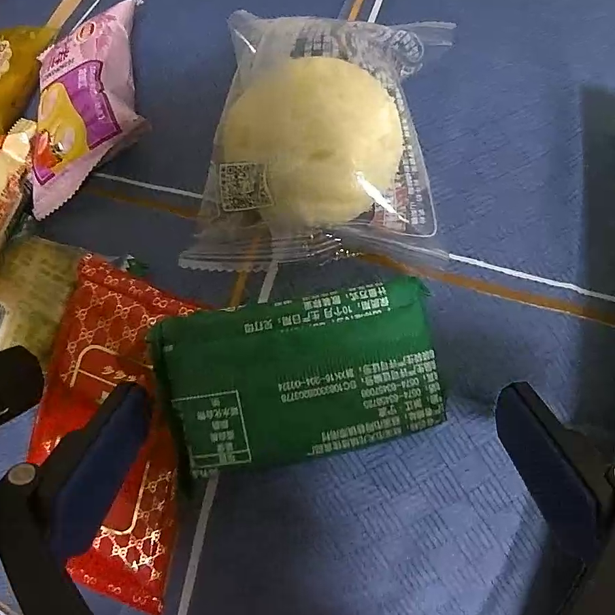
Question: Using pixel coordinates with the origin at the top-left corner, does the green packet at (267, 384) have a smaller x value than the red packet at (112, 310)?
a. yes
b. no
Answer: b

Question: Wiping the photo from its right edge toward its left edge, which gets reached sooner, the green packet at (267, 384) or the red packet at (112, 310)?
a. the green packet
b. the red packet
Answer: a

